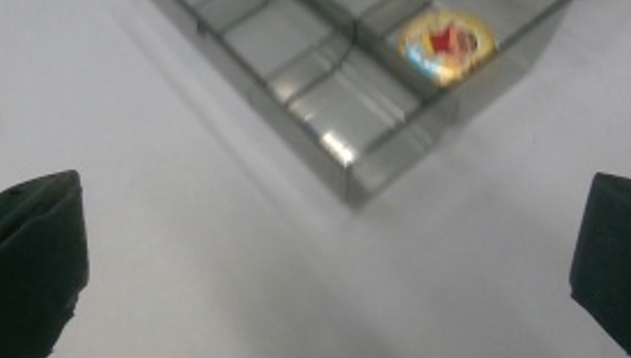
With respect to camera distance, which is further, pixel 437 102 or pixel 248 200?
pixel 248 200

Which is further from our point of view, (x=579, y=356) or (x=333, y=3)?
(x=333, y=3)

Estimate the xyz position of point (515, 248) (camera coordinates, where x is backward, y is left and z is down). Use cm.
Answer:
(-20.1, -7.7, 2.7)

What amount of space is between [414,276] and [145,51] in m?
0.175

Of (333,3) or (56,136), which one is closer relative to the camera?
(56,136)

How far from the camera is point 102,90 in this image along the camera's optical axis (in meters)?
0.245

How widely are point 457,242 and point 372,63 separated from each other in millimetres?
92

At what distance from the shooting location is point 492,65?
0.644 feet

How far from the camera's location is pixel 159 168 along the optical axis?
0.223 m

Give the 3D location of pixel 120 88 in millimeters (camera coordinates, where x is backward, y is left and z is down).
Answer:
(-245, 99, -46)

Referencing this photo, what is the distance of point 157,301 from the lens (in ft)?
0.642

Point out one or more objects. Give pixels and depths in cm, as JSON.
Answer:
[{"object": "disc", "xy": [446, 47], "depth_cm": 23.9}, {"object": "box", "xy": [343, 35], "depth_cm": 23.9}]

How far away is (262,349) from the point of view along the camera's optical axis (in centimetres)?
18.6

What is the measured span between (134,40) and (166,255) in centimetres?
12.6

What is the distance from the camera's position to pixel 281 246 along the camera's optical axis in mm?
204

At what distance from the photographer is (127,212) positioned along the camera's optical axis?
0.214m

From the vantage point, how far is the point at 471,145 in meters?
0.223

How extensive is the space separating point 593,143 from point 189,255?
0.177 m
